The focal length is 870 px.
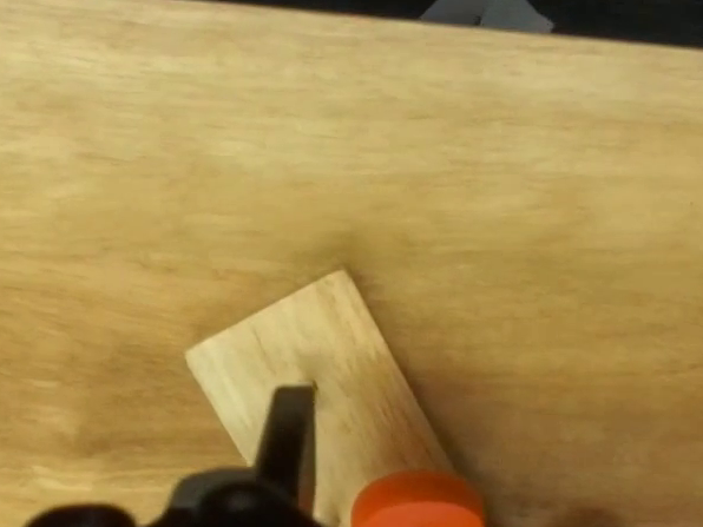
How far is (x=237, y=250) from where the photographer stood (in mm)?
259

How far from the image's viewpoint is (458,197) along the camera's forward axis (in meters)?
0.258

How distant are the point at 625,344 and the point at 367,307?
0.082 meters

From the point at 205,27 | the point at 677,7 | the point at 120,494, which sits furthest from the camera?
the point at 677,7

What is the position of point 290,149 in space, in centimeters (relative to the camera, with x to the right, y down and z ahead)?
(-1.8, -3.3, 25.5)

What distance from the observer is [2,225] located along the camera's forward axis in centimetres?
25.7

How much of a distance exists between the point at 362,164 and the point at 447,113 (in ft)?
0.094

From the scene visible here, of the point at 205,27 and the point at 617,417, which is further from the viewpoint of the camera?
the point at 617,417

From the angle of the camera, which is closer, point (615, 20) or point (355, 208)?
point (355, 208)

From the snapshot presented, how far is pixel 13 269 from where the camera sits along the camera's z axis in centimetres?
25.9

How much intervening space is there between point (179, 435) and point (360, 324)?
0.068 m

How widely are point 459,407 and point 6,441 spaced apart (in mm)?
140

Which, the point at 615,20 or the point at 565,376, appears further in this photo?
the point at 615,20

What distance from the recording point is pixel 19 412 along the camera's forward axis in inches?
10.44

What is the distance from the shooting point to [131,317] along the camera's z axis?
0.262 m

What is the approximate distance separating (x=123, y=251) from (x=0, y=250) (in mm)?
36

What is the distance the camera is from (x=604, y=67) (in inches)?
9.97

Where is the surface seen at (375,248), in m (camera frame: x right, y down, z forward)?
(0.007, -0.004, 0.260)

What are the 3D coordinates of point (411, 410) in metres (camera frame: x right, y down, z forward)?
(0.018, 0.044, 0.256)

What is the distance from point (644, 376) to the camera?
0.880ft

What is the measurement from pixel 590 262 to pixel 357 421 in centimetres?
8.5

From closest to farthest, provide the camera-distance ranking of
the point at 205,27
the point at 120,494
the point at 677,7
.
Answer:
the point at 205,27, the point at 120,494, the point at 677,7

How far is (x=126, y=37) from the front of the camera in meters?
0.249
